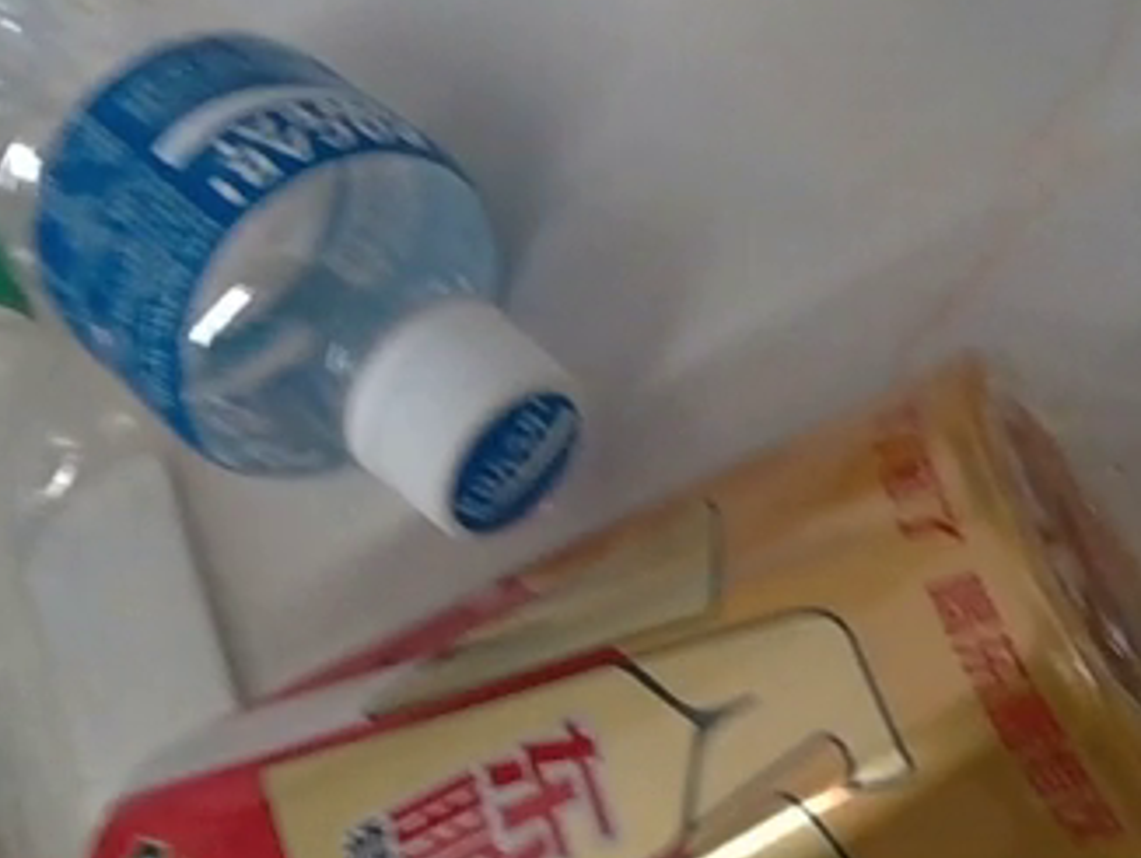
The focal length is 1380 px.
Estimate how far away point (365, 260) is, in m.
0.208
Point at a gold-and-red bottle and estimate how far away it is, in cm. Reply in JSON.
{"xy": [614, 849], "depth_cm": 14.6}
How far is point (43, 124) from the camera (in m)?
0.225
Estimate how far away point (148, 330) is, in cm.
20.6
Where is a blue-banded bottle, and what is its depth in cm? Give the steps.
Position in the image: (243, 236)
Edges: (92, 352), (347, 82)
Span in the image = √((347 − 92)² + (352 − 82)²) = 371 px
Physical span ≈ 5.8 cm
Depth = focal length × physical span ÷ span in the image = 1380 × 5.8 ÷ 371 = 21.6 cm
